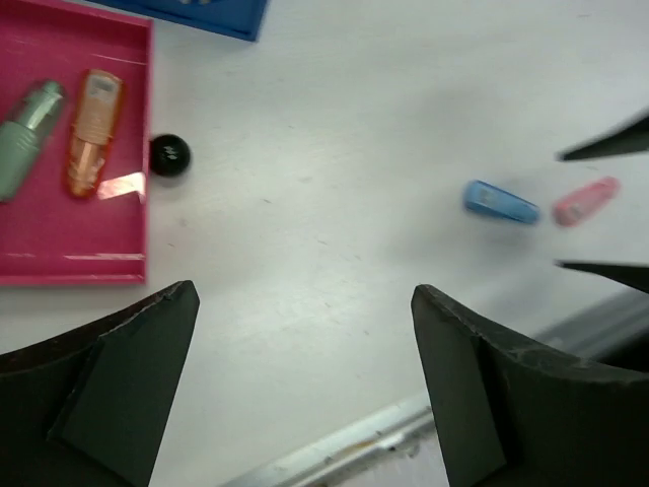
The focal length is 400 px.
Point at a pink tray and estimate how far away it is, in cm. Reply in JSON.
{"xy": [61, 228], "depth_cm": 26.6}
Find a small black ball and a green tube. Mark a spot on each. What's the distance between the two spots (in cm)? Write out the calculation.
Small black ball: at (169, 154), depth: about 26.5 cm
Green tube: at (25, 137), depth: about 24.5 cm
Offset across the image: about 8.3 cm
Depth offset = 26.5 - 24.5 = 2.0 cm
Distance = sqrt(offset across the image^2 + depth offset^2) = sqrt(8.3^2 + 2.0^2) = 8.5 cm
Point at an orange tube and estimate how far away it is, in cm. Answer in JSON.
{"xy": [94, 131], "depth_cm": 25.9}
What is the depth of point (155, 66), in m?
0.295
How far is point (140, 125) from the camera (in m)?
0.285
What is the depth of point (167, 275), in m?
0.296
